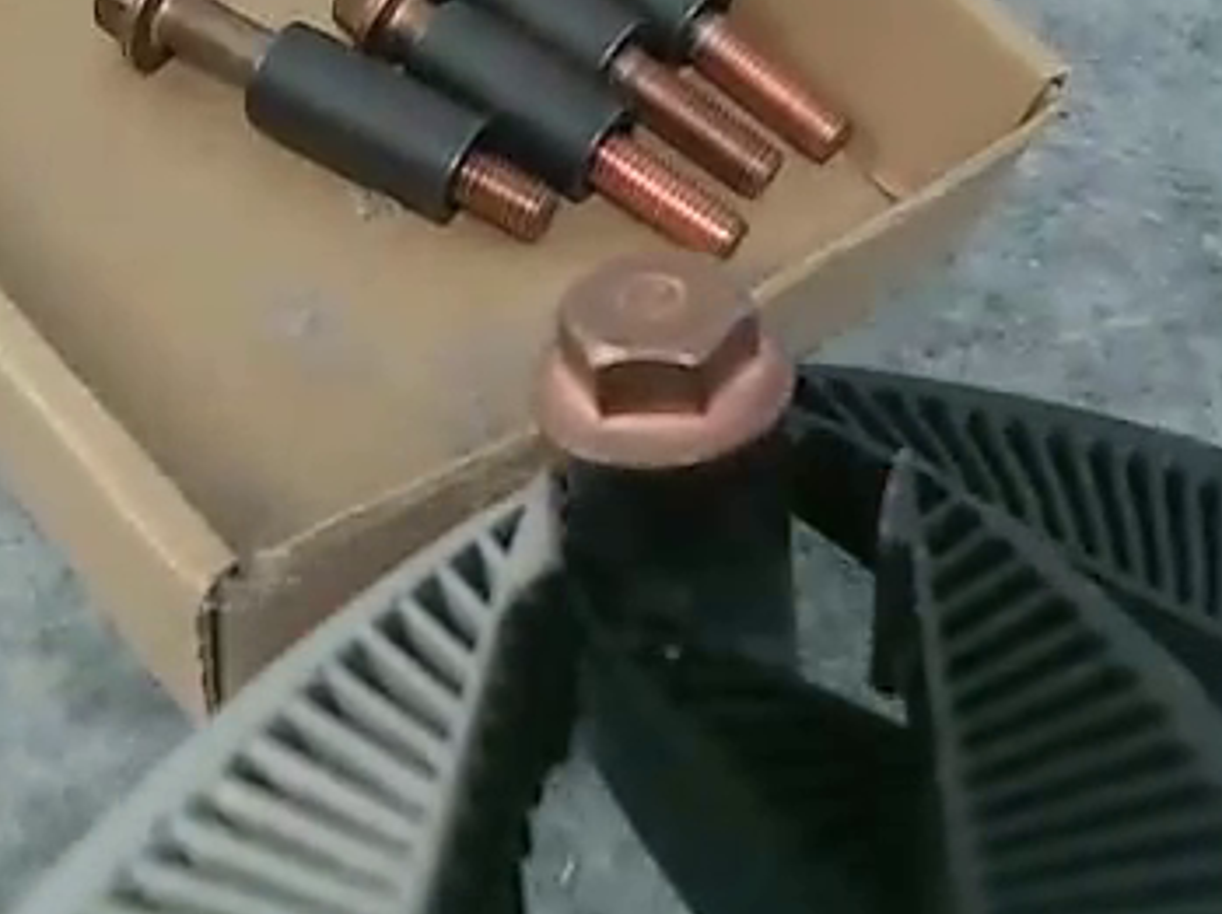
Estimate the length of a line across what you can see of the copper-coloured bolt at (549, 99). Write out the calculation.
True size ≈ 1.6 cm
Opposite edges: (516, 148), (572, 67)
Size in pixels = √((572 - 516)² + (148 - 67)²) = 98 px
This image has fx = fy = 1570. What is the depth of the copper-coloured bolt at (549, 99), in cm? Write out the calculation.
Depth = focal length · true size / size in pixels = 1570 · 1.6 / 98 = 25.6 cm
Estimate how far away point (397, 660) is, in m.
0.104
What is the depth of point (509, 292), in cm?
24.7
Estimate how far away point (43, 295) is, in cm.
22.8
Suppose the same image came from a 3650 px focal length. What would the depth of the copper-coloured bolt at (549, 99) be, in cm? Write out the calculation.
Depth = focal length · true size / size in pixels = 3650 · 1.6 / 98 = 59.6 cm
